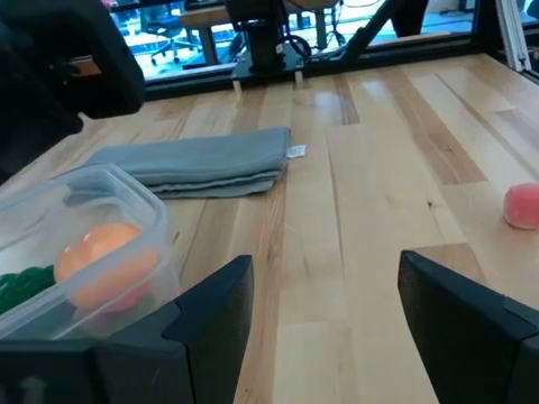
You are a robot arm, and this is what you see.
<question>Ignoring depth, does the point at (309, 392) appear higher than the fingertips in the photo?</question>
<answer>No.</answer>
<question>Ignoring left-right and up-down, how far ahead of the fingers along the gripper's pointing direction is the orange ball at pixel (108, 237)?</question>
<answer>Roughly 8.7 centimeters ahead of the tips.</answer>
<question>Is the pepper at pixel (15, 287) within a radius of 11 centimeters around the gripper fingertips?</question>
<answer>no</answer>
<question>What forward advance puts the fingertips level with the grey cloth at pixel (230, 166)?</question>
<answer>27.3 centimeters from the fingertips.</answer>
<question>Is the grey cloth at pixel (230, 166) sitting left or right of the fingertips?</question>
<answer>left</answer>
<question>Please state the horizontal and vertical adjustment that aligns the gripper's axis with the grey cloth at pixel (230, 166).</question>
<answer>It's 7.3 centimeters left and 3.5 centimeters down.</answer>
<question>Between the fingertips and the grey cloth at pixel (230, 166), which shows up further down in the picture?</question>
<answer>The fingertips are further down in the picture.</answer>
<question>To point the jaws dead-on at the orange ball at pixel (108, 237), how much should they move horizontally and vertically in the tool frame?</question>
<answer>Move 11.2 centimeters left and 3.0 centimeters down.</answer>
